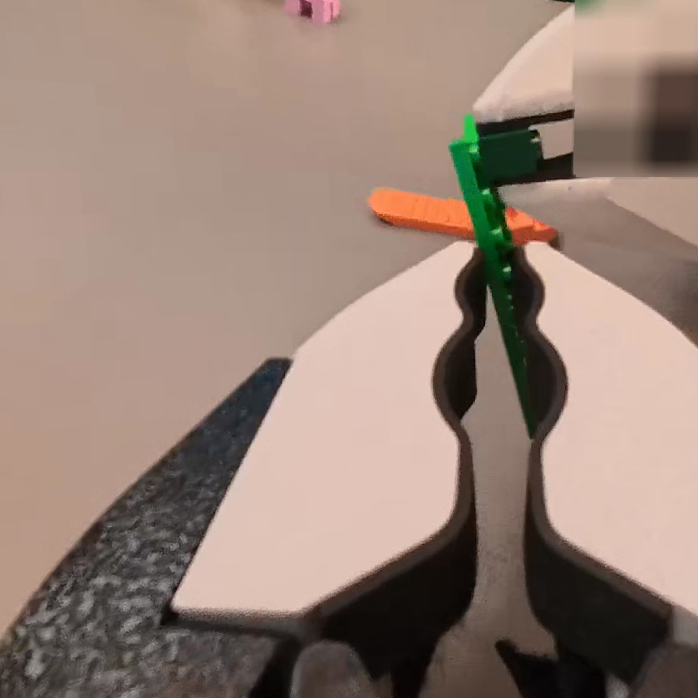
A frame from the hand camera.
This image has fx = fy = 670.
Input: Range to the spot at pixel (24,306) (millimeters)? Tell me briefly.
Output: 230 mm.
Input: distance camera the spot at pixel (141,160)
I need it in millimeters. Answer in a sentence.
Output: The camera is 280 mm from the spot at pixel (141,160).
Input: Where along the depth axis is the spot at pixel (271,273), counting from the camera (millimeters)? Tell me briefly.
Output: Approximately 241 mm.
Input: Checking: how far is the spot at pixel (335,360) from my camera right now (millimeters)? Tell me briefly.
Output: Estimated at 98 mm.
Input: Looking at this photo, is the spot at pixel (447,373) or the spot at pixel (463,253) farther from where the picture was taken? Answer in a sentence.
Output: The spot at pixel (463,253) sits farther back.
